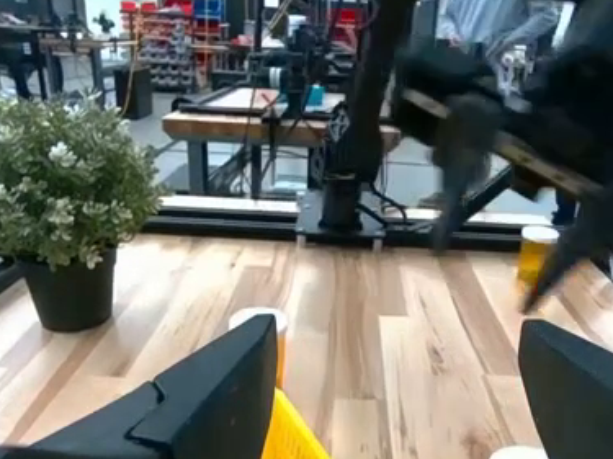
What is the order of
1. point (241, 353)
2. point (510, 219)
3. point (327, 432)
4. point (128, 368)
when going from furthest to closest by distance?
point (510, 219) > point (128, 368) > point (327, 432) > point (241, 353)

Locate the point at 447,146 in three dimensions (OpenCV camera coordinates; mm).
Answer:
(76, -45, 283)

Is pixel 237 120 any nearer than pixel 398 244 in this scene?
No

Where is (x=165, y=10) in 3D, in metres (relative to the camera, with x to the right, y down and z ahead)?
(-1.027, -1.618, 4.101)

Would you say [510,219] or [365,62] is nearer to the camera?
[365,62]

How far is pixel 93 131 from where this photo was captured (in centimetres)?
45.6

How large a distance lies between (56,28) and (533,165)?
4.632 metres

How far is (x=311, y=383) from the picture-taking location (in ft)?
1.462

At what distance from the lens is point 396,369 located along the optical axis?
0.464 meters

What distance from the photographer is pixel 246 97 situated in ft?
6.965

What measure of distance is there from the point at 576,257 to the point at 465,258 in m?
0.472

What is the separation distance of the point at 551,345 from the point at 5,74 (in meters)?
5.011

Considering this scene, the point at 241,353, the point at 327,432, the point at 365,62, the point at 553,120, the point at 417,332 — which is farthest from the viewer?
the point at 365,62

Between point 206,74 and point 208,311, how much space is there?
13.327 feet

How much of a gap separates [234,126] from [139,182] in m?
1.291

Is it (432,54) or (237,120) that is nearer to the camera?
(432,54)

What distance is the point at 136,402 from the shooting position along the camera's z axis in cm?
7.0

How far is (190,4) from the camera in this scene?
162.99 inches

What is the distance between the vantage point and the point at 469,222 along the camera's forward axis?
0.774 meters

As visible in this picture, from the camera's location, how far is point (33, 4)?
13.676ft

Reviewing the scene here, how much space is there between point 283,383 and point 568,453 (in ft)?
1.234

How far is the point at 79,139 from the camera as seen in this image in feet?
1.465

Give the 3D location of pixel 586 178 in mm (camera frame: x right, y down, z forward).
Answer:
(145, -26, 262)
